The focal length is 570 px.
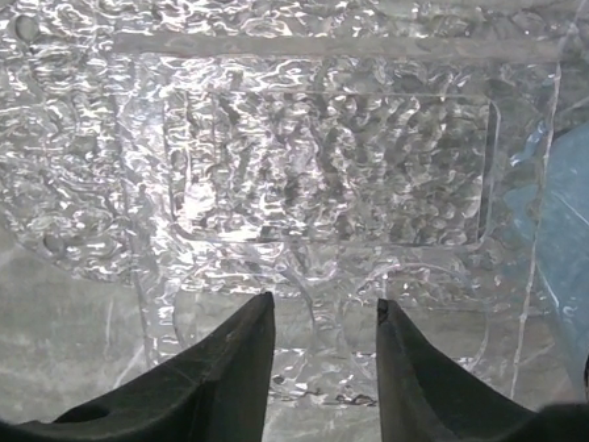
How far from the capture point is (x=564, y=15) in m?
0.192

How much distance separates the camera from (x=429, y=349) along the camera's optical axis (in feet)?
0.332

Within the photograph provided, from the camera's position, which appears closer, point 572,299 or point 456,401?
point 456,401

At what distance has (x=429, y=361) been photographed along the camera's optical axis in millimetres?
96

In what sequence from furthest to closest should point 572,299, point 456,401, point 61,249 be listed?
point 61,249 > point 572,299 > point 456,401

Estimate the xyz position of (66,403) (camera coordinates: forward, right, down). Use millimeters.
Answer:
(276, -107, 86)

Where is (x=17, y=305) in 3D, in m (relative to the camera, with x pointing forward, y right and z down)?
(0.262, -0.122, 0.038)

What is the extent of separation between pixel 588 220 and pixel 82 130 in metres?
0.186

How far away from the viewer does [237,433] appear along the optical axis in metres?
0.098

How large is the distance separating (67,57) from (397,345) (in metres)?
0.178

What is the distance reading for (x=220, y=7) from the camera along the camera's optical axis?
0.209m

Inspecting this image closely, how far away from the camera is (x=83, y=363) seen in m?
0.267

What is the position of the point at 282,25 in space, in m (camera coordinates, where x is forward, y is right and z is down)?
(0.208, -0.004, -0.070)

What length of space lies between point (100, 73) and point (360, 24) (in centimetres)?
9.9

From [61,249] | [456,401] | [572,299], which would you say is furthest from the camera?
[61,249]

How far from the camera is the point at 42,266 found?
0.254 m

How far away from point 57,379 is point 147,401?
8.51 inches

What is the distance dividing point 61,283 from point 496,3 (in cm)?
20.8

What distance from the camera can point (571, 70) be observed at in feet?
0.645

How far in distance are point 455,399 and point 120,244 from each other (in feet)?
0.629

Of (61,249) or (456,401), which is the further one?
(61,249)

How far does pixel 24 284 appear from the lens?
258 millimetres
